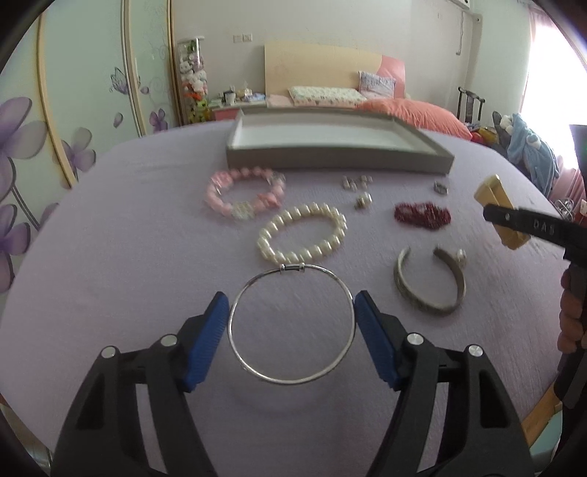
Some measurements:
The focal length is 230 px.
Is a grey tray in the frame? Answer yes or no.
yes
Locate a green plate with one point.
not in view
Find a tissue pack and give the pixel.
not in the image
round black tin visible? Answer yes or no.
no
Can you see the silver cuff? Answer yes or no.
yes
